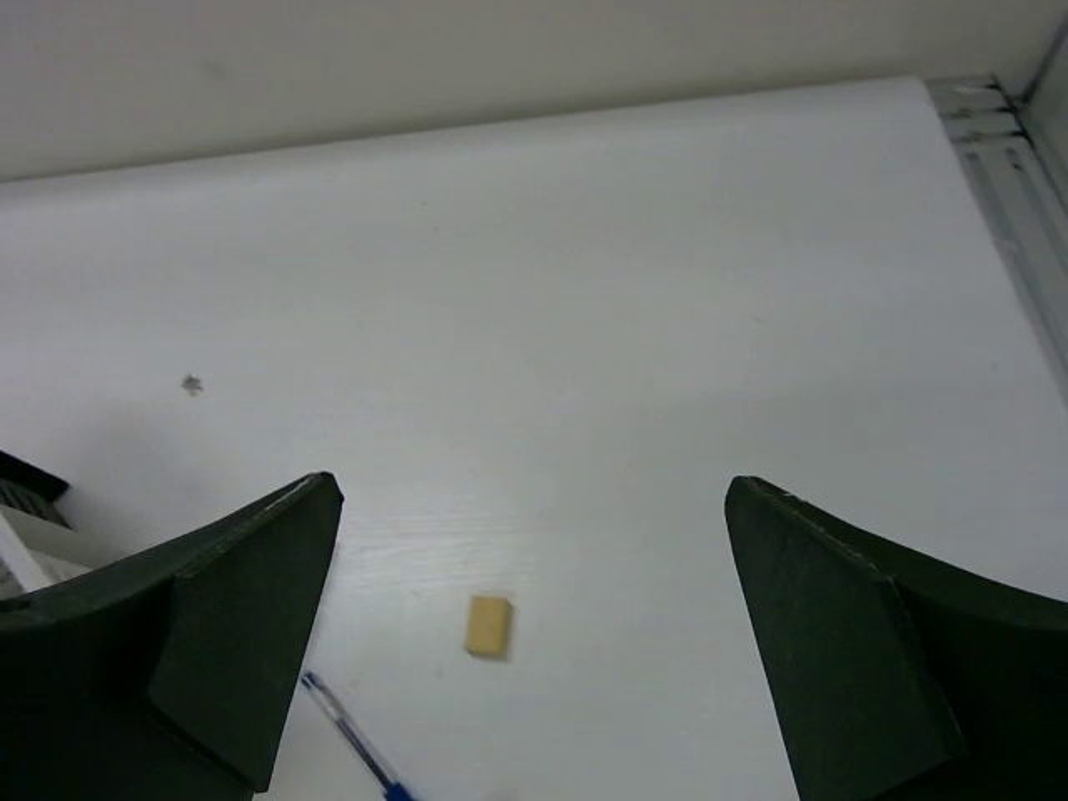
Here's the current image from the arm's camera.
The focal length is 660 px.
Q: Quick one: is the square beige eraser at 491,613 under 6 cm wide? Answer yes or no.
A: yes
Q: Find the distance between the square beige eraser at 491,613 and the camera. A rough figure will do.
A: It's about 39 cm away.
